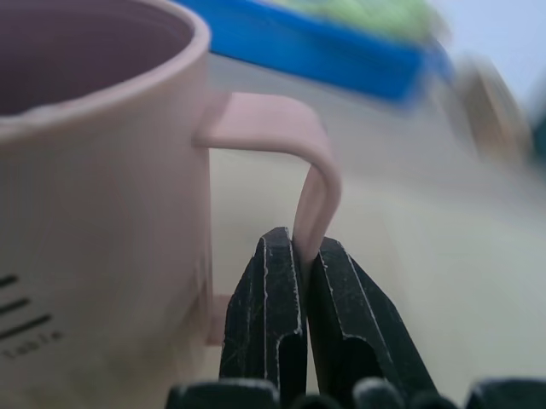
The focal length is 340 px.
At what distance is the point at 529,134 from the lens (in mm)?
321

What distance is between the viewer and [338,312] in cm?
6.2

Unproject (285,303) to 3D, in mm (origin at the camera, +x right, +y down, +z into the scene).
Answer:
(3, 19, 63)

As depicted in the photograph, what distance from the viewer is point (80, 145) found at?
5.1 centimetres

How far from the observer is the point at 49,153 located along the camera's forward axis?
0.049 metres

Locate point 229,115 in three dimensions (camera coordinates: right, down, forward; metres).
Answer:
(-0.008, -0.018, 0.069)

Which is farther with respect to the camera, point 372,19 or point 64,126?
point 372,19

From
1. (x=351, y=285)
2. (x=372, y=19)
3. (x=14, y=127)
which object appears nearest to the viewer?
(x=14, y=127)

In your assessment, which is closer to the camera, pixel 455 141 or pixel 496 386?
pixel 496 386

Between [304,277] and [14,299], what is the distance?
0.056 meters

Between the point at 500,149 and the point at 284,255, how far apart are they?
32.1 cm

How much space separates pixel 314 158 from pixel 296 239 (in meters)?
0.023

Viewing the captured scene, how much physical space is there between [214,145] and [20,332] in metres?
0.052

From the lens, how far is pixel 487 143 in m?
0.321

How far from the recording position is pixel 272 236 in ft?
0.271

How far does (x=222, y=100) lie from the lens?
0.244 ft

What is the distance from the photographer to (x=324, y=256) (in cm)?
7.4

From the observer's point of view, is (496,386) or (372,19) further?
(372,19)

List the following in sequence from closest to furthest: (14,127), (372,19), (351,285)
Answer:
(14,127), (351,285), (372,19)

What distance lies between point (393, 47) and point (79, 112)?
1.056 feet

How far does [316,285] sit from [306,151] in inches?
1.12

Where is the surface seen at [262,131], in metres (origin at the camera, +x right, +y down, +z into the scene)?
(-0.001, -0.014, 0.064)

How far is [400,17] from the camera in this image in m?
0.317
